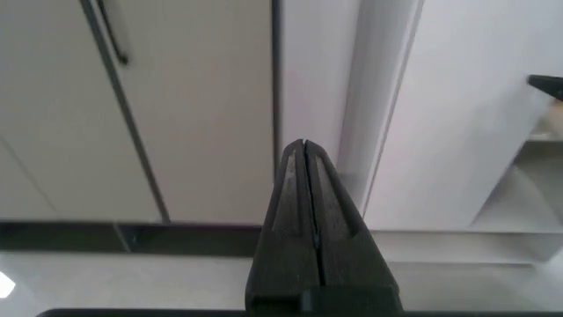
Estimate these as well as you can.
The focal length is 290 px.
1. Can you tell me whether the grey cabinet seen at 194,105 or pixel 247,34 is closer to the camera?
pixel 247,34
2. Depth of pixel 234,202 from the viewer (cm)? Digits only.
61.9
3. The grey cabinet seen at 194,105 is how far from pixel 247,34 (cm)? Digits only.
14.3
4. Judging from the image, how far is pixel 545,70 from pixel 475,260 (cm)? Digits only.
52.0
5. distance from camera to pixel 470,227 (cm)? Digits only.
68.8
